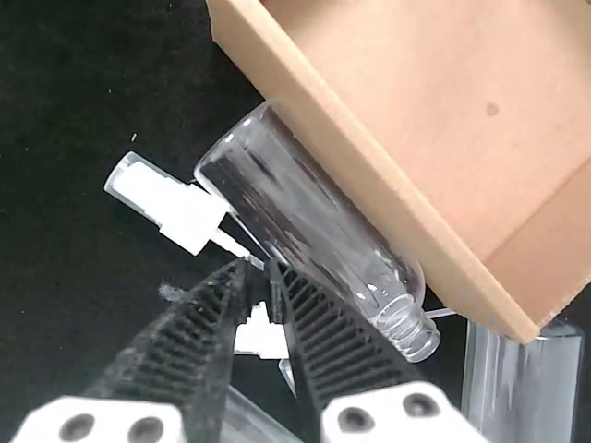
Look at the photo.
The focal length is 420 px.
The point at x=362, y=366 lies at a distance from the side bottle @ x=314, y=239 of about 7.7cm.
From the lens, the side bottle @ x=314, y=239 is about 16.5cm away.
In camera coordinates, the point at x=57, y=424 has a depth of 7.2cm.
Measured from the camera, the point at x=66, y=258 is 17.2cm away.
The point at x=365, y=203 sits 16.1cm from the camera.
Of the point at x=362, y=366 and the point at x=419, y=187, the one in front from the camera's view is the point at x=362, y=366.
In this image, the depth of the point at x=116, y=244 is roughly 17.5cm.
